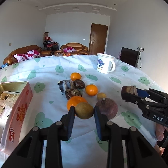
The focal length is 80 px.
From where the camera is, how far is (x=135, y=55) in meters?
1.223

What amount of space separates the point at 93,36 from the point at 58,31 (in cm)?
191.1

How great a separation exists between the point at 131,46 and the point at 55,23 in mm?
3993

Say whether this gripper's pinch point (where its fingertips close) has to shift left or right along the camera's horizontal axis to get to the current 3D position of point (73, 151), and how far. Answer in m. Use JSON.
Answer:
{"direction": "left", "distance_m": 0.018}

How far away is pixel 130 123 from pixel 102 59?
31.9 cm

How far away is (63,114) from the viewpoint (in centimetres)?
16.6

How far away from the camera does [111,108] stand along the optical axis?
14.2 cm

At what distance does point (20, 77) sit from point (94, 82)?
34.6 centimetres

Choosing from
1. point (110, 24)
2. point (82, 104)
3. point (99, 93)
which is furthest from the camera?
point (110, 24)

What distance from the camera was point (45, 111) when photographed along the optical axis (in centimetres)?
16.5

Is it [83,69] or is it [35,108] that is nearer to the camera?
[35,108]

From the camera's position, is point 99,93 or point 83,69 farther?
point 83,69

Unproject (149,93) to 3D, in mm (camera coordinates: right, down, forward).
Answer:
(166, 20, 148)

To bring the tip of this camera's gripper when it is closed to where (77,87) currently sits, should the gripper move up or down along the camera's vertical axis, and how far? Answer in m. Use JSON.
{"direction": "up", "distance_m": 0.030}

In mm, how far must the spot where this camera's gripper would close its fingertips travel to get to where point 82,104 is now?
24

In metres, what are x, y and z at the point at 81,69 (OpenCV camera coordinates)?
(-0.016, -0.084, 0.435)

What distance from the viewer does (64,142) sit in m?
0.108

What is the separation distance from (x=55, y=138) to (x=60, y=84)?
0.177 meters

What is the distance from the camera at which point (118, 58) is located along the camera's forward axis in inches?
81.71

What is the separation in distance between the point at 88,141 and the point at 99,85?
0.672 ft

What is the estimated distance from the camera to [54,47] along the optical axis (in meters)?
3.563

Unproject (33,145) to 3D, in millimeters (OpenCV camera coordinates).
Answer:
(-42, 49, 39)

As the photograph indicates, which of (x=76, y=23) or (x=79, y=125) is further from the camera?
(x=76, y=23)

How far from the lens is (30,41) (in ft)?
8.295

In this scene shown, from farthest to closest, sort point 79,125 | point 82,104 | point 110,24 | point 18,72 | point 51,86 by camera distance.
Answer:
point 110,24 → point 18,72 → point 51,86 → point 79,125 → point 82,104

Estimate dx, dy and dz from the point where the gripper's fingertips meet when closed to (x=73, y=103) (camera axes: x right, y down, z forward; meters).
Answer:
(-0.021, -0.003, 0.027)

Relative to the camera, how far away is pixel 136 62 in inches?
47.41
